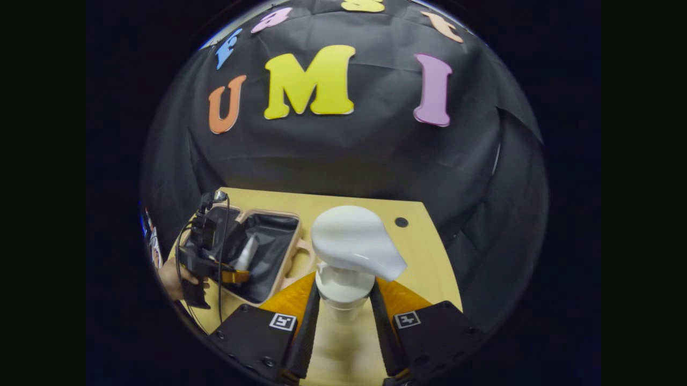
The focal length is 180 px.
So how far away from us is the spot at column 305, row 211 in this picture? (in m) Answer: Roughly 0.643 meters.
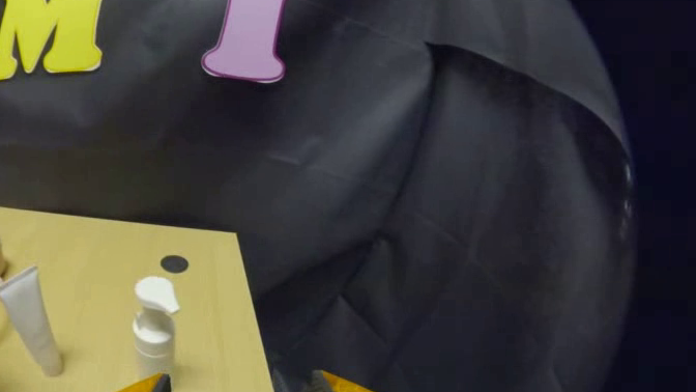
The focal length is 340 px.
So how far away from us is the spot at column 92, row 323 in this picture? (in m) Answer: Roughly 0.340 meters.
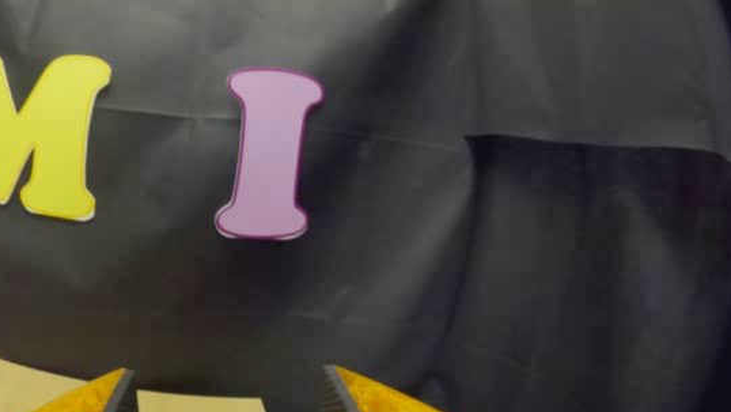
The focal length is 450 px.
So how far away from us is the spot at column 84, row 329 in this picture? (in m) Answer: Roughly 0.626 meters.
